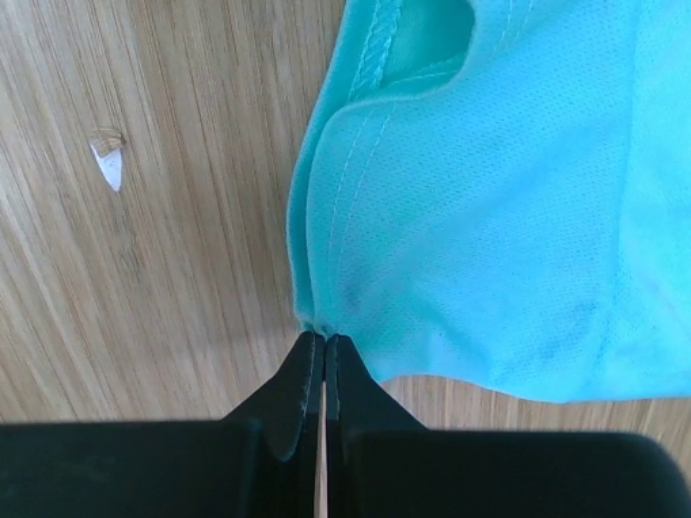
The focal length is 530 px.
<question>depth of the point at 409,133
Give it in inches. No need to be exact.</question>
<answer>About 6 inches.</answer>
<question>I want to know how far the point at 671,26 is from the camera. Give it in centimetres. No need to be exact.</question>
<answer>About 16 centimetres.</answer>
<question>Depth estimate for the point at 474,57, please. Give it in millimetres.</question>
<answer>About 140 millimetres.</answer>
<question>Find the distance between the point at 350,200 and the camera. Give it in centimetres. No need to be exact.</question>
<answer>About 15 centimetres.</answer>
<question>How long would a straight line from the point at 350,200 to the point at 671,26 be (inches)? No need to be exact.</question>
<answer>About 4 inches.</answer>
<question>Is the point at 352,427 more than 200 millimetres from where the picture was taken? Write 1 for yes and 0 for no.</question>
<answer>0</answer>
